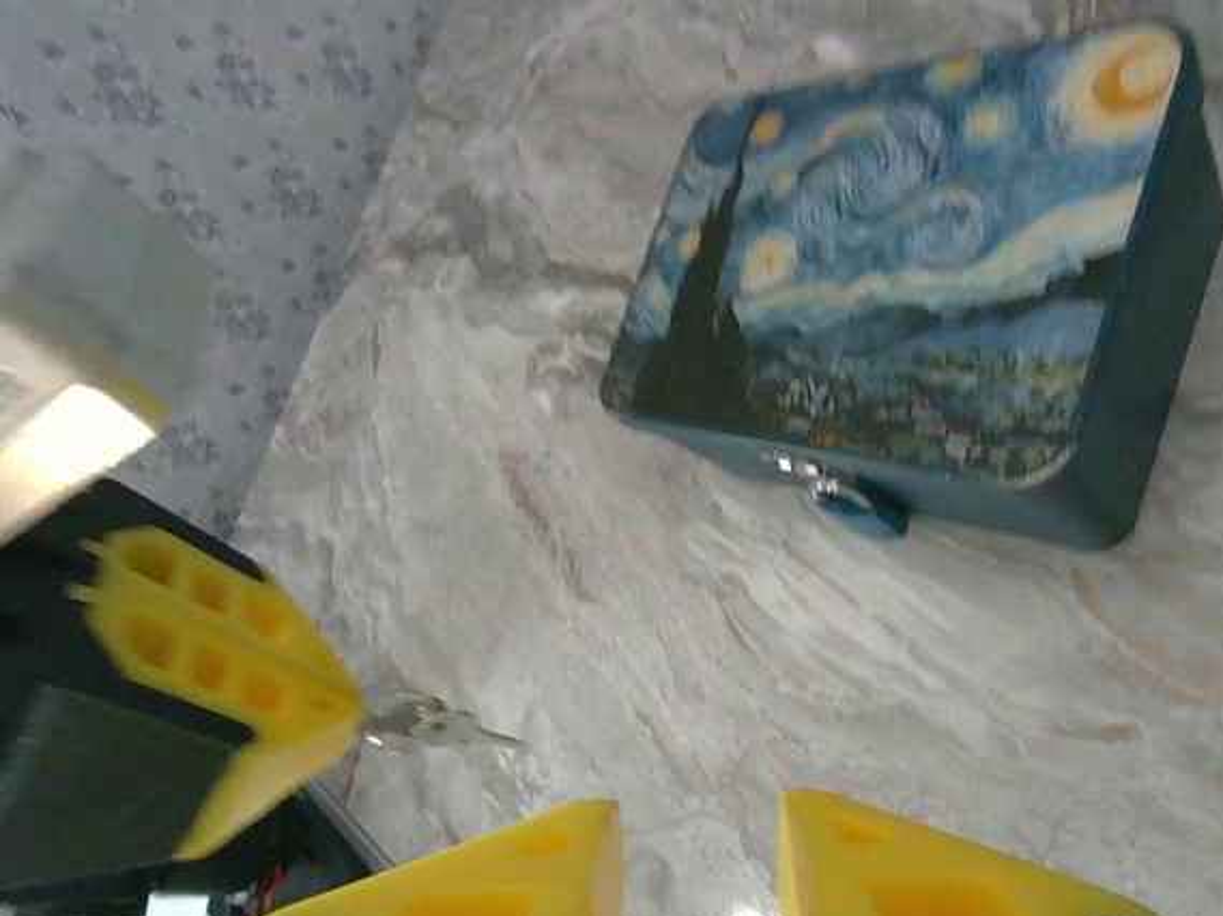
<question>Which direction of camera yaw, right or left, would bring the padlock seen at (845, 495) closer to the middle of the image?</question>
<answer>right</answer>
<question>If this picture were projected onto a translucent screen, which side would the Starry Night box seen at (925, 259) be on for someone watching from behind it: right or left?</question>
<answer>left</answer>
